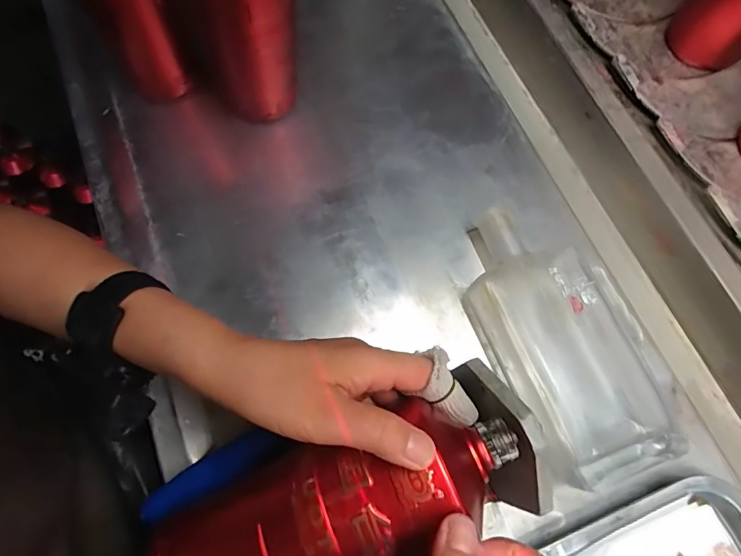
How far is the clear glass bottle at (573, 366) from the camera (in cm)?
37.1
